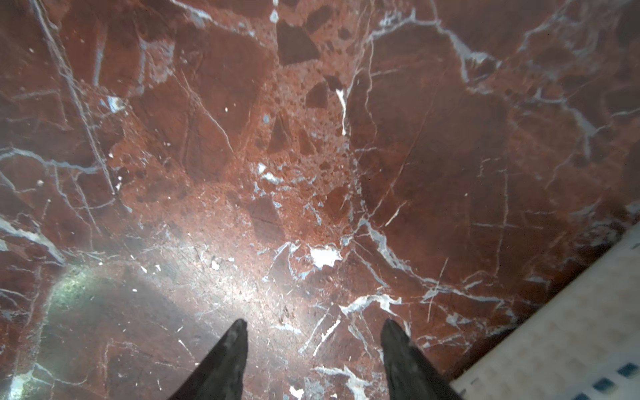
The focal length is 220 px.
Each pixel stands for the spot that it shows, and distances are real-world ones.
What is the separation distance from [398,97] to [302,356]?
0.179m

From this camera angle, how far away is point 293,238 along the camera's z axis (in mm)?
155

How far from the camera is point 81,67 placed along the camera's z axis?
152mm

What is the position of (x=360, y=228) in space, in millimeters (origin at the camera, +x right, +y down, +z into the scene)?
(33, 17, 152)

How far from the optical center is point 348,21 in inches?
5.52

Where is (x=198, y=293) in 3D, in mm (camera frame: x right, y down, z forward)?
(-82, 62, 163)

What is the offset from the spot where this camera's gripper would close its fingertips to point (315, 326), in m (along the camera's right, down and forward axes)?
(0.004, 0.033, 0.066)

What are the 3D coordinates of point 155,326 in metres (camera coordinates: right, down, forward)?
(-0.117, 0.087, 0.168)

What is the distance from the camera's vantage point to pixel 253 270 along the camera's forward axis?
159 mm

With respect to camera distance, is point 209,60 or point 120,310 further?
point 120,310

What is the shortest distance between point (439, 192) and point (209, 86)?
0.165 meters

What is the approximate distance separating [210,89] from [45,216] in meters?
0.151

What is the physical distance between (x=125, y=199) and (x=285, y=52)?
14.5 cm

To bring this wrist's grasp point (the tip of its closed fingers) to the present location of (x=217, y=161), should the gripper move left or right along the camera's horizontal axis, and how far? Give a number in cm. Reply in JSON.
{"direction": "left", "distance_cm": 6.3}

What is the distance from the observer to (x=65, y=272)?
0.549ft

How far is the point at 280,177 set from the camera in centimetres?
15.2

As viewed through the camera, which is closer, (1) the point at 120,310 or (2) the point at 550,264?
(2) the point at 550,264

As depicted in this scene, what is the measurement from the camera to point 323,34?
0.142m

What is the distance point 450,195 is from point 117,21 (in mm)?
243

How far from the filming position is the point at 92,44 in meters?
0.150

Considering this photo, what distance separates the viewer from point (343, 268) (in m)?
0.155

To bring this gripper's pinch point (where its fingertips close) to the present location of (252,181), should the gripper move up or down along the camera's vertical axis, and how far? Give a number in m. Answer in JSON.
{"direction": "up", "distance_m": 0.063}

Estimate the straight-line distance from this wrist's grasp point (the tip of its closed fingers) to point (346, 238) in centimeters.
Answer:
6.9

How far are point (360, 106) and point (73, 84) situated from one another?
194 mm
